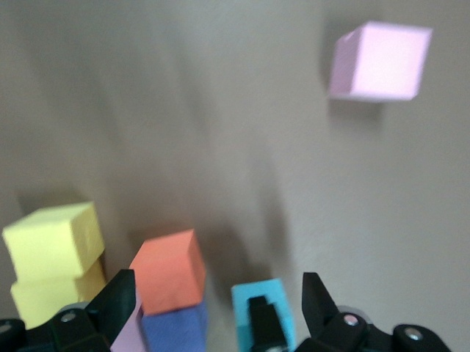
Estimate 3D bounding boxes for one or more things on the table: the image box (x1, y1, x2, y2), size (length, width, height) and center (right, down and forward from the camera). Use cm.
- pink cube: [330, 21, 433, 102], [6.5, 6.5, 5.8], [13.9, -10.9, 28.5] cm

